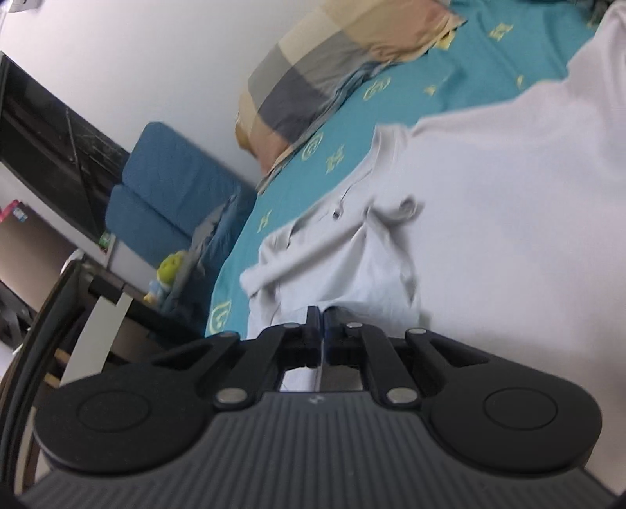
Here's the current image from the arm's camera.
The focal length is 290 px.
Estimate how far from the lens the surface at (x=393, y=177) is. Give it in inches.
11.2 in.
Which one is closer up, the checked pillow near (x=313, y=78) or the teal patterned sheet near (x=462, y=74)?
The teal patterned sheet.
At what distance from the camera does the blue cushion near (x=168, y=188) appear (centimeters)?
113.0 cm.
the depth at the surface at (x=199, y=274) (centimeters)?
90.5 cm.
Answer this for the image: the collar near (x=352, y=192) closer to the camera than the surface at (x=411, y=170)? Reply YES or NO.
NO.
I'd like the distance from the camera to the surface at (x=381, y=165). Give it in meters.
0.312 m.
